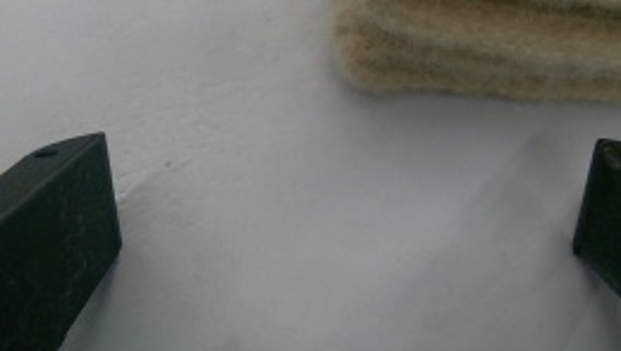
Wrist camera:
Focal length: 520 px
- How far back from the lens is the surface at (521, 187)? Answer in millimeters.
- It's roughly 105 mm from the lens.
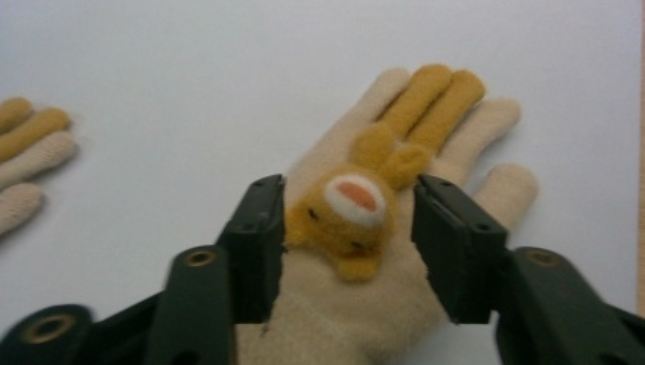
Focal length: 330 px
- How far back from the lens is the surface at (64, 260)? Answer in millimeters.
- It's roughly 153 mm from the lens.
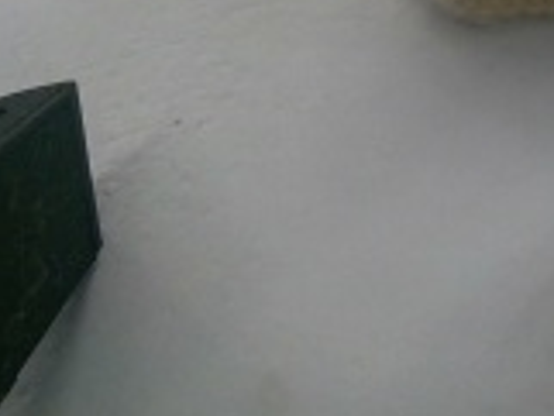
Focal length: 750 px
- How far back from the lens is the surface at (84, 194)? Answer in millimeters.
- It's roughly 92 mm from the lens.
